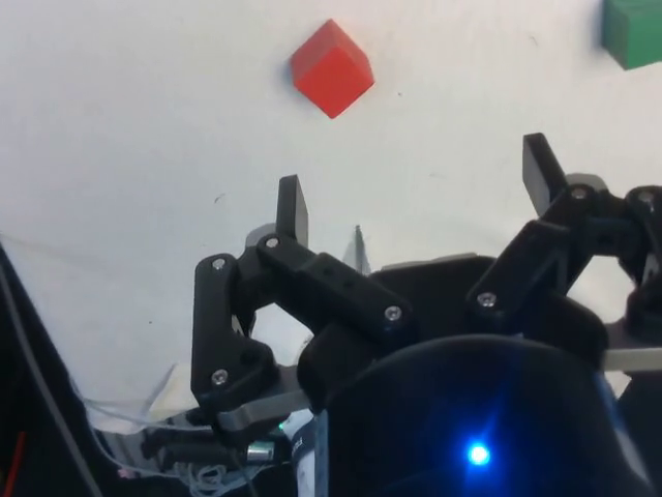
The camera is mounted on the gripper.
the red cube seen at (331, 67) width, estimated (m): 0.066
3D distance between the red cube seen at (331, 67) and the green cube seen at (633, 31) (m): 0.248
